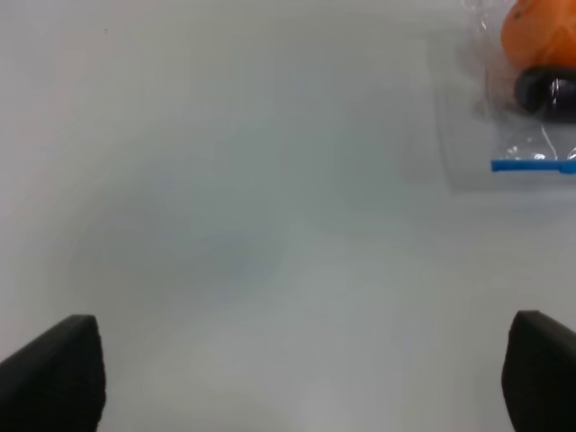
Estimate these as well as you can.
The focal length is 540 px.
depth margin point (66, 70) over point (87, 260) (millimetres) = 79
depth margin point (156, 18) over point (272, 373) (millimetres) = 145
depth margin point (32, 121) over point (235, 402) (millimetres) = 106
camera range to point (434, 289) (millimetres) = 335
